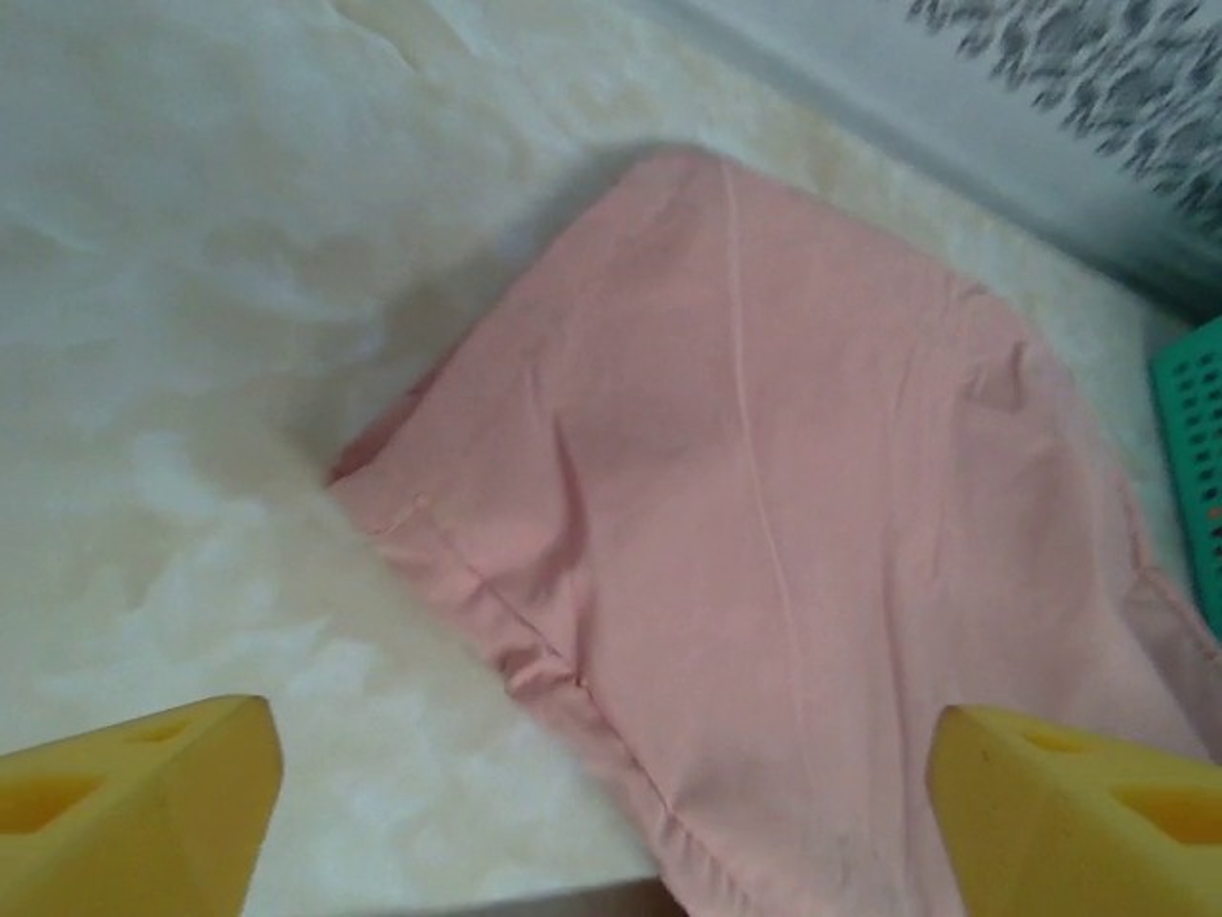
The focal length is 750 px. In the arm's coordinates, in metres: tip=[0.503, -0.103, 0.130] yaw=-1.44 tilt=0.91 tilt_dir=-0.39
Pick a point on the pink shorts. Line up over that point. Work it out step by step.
Pink shorts: at (764, 518)
Going straight down, the gripper lands at: (358, 716)
Offset right in the picture ~ 0.136 m
Offset up in the picture ~ 0.066 m
Picture right, in the arm's axes = (cos(yaw), sin(yaw)) = (cos(-1.44), sin(-1.44)) = (0.130, -0.991)
Picture up, in the arm's axes = (-sin(yaw), cos(yaw)) = (0.991, 0.130)
Move = offset right * picture right + offset up * picture up = 0.136 * (0.130, -0.991) + 0.066 * (0.991, 0.130) = (0.083, -0.126) m
Target = tip + move = (0.503, -0.103) + (0.083, -0.126) = (0.586, -0.229) m
Distance to move = sqrt(0.083**2 + (-0.126)**2) = 0.151 m
Lined up already (within 0.02 m)? 0.151 >= 0.02, so no
